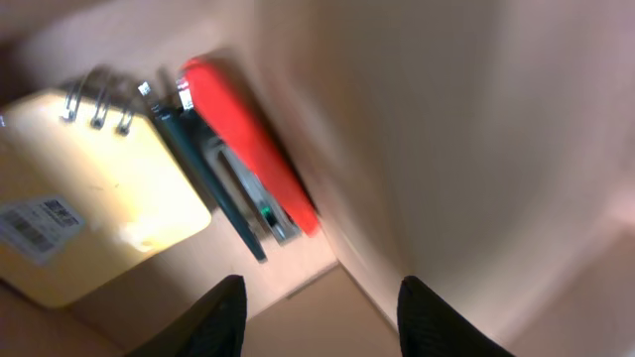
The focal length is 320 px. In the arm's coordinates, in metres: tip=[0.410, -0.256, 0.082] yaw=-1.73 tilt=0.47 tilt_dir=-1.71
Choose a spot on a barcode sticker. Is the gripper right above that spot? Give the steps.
Barcode sticker: at (41, 221)
Spot straight below the gripper: (245, 185)
Offset right in the image ≈ -0.082 m
Offset up in the image ≈ 0.001 m
Image right, in the arm's axes = (cos(yaw), sin(yaw)) = (cos(-1.73), sin(-1.73)) = (-0.159, -0.987)
Image up, in the arm's axes = (-sin(yaw), cos(yaw)) = (0.987, -0.159)
Move = offset right * image right + offset up * image up = -0.082 * (-0.159, -0.987) + 0.001 * (0.987, -0.159) = (0.014, 0.081) m
New position = tip + move = (0.410, -0.256) + (0.014, 0.081) = (0.424, -0.175) m
Length of the move = sqrt(0.014^2 + 0.081^2) = 0.082 m
Lined up (within 0.02 m)? 0.082 >= 0.02, so no
